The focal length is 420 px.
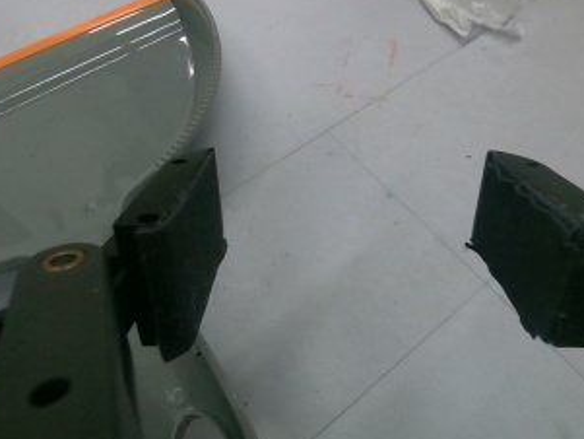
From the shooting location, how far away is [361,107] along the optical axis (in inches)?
7.65

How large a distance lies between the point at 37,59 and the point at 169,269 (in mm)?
202

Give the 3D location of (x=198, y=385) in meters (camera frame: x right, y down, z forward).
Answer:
(-0.029, 0.052, 0.133)

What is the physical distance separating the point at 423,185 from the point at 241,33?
0.428 feet

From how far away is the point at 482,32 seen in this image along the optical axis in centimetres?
21.2

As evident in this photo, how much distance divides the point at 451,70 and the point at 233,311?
0.500 feet

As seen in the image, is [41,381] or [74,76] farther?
[74,76]

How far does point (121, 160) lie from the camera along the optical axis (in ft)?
0.629

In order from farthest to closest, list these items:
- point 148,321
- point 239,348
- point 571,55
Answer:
point 571,55 → point 239,348 → point 148,321

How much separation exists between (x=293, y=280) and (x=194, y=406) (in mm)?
53

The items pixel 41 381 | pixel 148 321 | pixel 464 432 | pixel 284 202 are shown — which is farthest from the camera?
pixel 284 202

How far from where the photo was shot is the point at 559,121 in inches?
7.08

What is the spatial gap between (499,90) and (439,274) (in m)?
0.101

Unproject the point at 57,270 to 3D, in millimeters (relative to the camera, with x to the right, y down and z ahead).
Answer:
(-41, 9, 77)

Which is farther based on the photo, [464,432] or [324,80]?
[324,80]

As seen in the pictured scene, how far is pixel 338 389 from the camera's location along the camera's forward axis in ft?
0.449

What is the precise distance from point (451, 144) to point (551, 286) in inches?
4.45

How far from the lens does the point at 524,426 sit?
0.409 ft

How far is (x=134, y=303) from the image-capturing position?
8.3 centimetres

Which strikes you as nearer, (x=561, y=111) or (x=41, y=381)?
(x=41, y=381)

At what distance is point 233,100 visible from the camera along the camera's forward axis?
204 mm

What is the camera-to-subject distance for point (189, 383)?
0.131m

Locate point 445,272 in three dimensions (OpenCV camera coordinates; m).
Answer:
(0.057, 0.020, 0.152)
